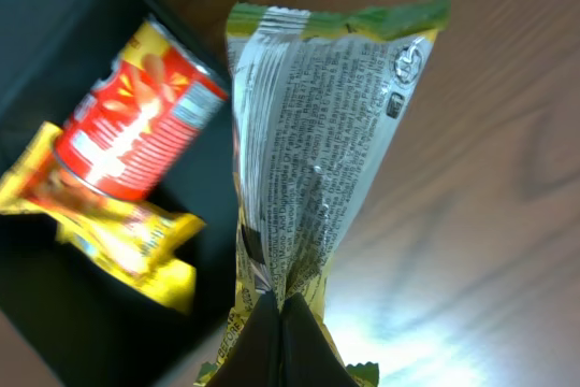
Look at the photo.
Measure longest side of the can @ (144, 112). 4 inches
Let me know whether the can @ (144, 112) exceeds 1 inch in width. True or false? true
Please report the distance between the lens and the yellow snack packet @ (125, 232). 9 inches
